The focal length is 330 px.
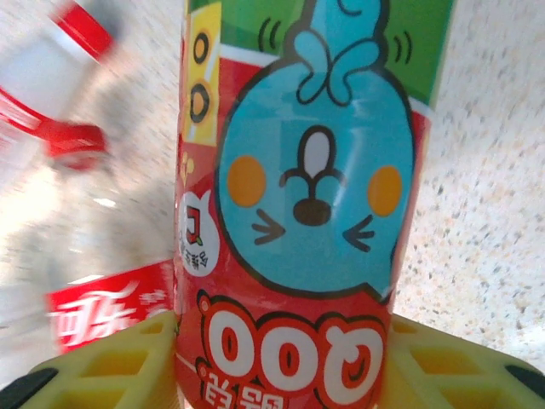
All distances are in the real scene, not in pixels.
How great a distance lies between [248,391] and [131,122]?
0.637 ft

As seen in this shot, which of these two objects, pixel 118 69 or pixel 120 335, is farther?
pixel 118 69

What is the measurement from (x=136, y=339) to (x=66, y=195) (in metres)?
0.185

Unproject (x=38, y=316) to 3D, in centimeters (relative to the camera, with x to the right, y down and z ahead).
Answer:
(-15.9, 7.3, 22.3)

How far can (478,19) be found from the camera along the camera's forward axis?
17.9cm

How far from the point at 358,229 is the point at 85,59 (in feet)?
0.688

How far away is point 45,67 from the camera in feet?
0.611

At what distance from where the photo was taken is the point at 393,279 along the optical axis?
6.7 centimetres

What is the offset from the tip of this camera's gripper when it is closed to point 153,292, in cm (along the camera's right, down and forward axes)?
(-6.0, 0.7, 7.0)

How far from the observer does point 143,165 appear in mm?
211

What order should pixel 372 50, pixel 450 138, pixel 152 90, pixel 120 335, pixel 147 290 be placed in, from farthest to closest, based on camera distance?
pixel 152 90
pixel 450 138
pixel 147 290
pixel 120 335
pixel 372 50

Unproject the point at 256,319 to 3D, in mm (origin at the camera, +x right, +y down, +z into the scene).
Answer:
(-3, 20, 61)

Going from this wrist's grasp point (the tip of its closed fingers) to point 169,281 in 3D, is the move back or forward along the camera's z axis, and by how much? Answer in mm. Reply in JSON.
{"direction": "forward", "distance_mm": 81}

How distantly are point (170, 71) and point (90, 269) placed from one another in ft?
0.453

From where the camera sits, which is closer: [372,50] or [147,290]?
[372,50]

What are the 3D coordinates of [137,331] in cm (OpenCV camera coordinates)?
(-3.2, 2.9, 7.8)

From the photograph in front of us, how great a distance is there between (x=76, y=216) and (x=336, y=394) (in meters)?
0.213

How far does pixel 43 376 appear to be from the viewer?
6.0cm

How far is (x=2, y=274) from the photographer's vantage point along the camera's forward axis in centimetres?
22.8

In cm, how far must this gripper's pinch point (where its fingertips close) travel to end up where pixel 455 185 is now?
14.0

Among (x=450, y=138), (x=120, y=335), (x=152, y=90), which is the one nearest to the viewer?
(x=120, y=335)

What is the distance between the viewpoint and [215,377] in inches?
2.57

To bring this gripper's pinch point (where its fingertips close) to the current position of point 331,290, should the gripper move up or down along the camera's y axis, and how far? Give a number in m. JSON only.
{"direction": "up", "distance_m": 0.020}

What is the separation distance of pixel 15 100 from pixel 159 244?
0.111m

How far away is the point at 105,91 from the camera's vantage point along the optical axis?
215mm

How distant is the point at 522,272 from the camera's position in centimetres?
17.5

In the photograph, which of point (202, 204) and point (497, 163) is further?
point (497, 163)
